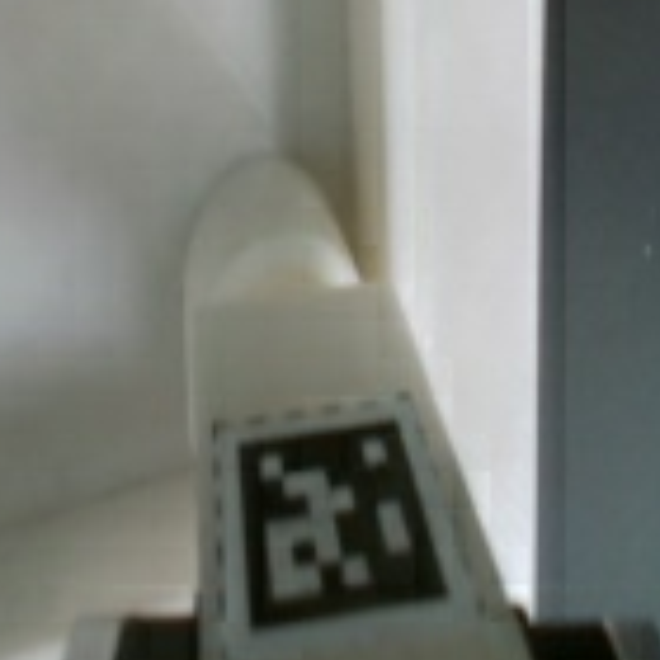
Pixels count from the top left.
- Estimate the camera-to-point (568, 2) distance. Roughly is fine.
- Around 153 mm
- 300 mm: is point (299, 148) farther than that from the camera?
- No
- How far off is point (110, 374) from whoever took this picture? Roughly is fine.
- Around 150 mm
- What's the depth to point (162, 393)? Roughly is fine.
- Around 153 mm
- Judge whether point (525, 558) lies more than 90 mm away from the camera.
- Yes
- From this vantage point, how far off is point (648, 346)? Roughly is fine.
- Around 178 mm
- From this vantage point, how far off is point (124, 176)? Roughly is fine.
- Around 141 mm
